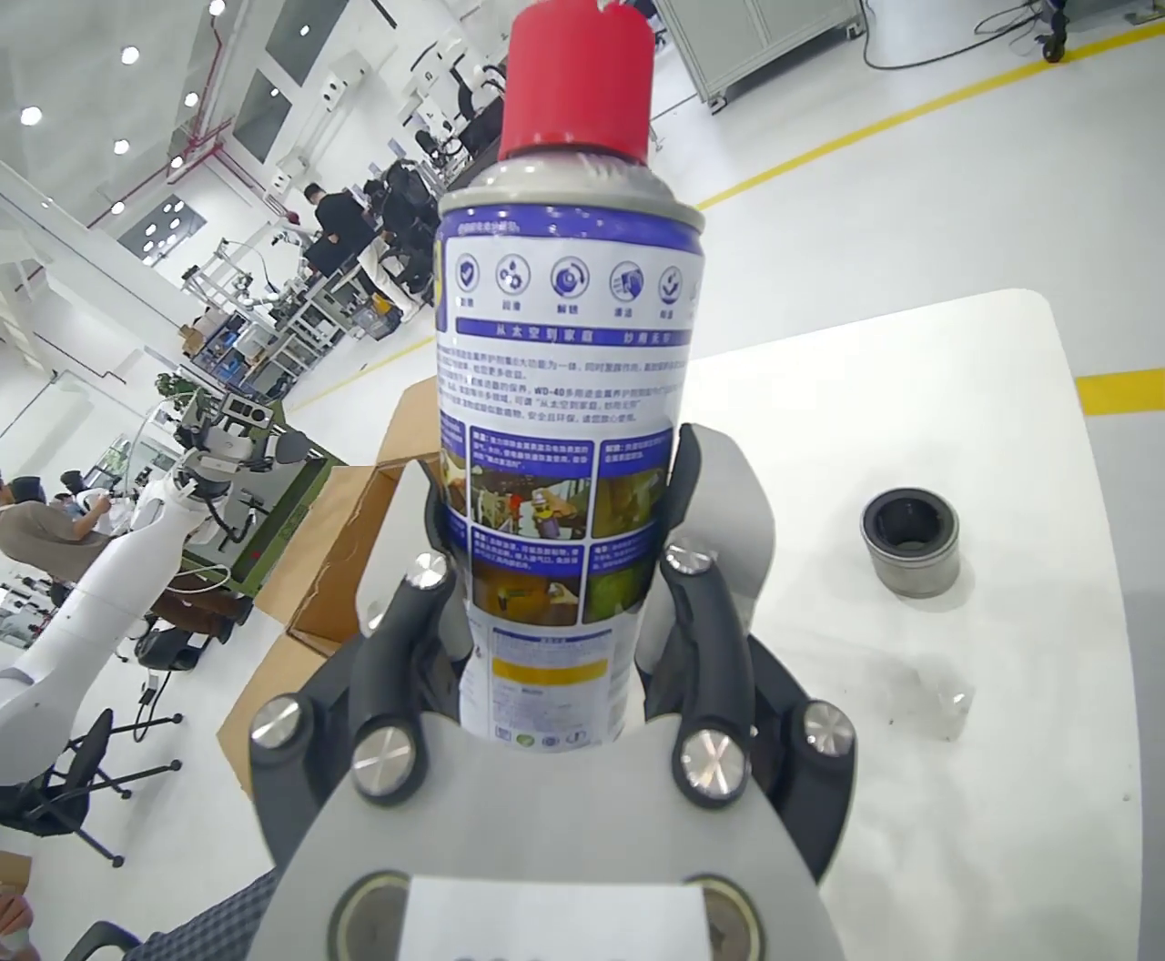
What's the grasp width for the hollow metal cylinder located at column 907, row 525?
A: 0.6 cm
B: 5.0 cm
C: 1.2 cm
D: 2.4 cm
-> B
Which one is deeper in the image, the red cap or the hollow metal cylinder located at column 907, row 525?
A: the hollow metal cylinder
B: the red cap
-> A
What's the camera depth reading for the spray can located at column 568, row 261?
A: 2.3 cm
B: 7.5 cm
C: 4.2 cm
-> B
